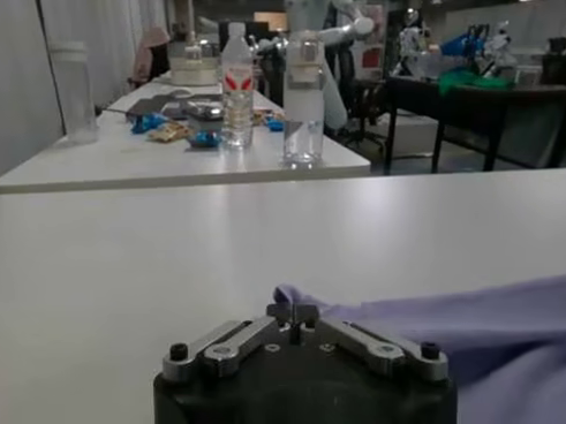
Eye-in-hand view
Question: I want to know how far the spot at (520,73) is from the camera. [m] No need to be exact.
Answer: 6.12 m.

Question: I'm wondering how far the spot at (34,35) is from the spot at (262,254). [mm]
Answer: 2671 mm.

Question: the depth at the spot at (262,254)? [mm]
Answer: 365 mm.

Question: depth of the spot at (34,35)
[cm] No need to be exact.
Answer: 227 cm.

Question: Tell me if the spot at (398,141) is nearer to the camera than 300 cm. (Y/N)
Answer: N.

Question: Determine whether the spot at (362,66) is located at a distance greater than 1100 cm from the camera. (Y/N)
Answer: N.

